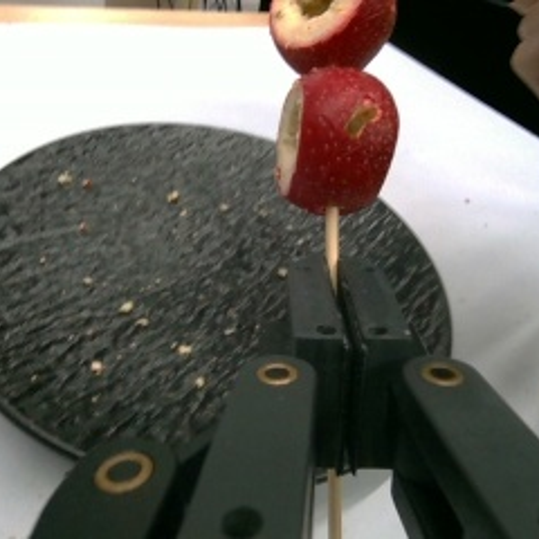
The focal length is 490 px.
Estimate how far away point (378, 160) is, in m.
0.084
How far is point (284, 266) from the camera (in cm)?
23.4
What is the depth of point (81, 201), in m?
0.224
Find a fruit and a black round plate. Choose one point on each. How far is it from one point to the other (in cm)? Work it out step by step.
Fruit: pixel (337, 129), depth ≈ 8.0 cm
Black round plate: pixel (135, 214), depth ≈ 23.1 cm
Difference across the image ≈ 7.8 cm
Depth difference = 23.1 - 8.0 = 15.1 cm
Total distance = √(difference across the image² + depth difference²) = √(7.8² + 15.1²) = 17.0 cm
